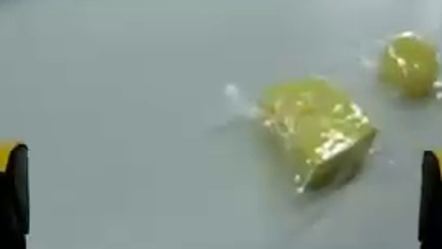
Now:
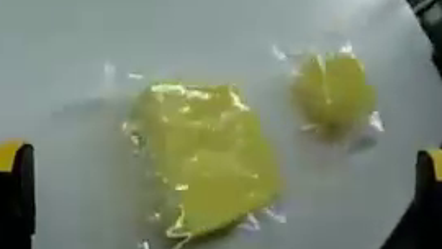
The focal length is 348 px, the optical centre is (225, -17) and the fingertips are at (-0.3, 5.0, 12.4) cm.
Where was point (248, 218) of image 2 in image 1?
[365, 166]
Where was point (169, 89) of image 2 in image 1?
[280, 87]
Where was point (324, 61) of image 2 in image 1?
[393, 47]
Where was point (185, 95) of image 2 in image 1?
[293, 89]
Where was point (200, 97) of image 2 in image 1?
[301, 86]
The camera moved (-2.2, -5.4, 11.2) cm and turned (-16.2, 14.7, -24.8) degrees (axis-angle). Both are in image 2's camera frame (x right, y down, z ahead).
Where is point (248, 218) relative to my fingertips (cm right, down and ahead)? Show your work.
In image 1: (365, 166)
Lens distortion: large, but it has little effect on this depth
Without the rotation = (365, 166) rotated by (16.2, -14.7, 24.8) degrees = (206, 69)
Disparity in y = 69 − 218 = -149 px
Pixels from centre = 69 − (-17) = 86 px
Depth = (focal length × move down − pixels from centre × move ahead) ÷ disparity = (348 × (-5.4) − 86 × 11.2) ÷ (-149) = (-1879.2 − 963.2) ÷ (-149) = -2842.4 ÷ (-149) = 19.1 cm
Right of the camera ≈ 1.5 cm
Down from the camera ≈ 15.6 cm
Offset = (right, down, depth) − fingertips = (1.5, 15.6, 19.1) − (-0.3, 5.0, 12.4) = (1.8, 10.6, 6.7) cm
Between the fingers? no
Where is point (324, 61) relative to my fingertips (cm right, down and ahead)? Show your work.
In image 1: (393, 47)
Lens distortion: too large to triangulate
Depth ≈ 31.3 cm
Right of the camera ≈ 9.4 cm
Down from the camera ≈ 7.4 cm
Offset = (right, down, depth) − fingertips = (9.4, 7.4, 31.3) − (-0.3, 5.0, 12.4) = (9.7, 2.4, 18.9) cm
Between the fingers? no
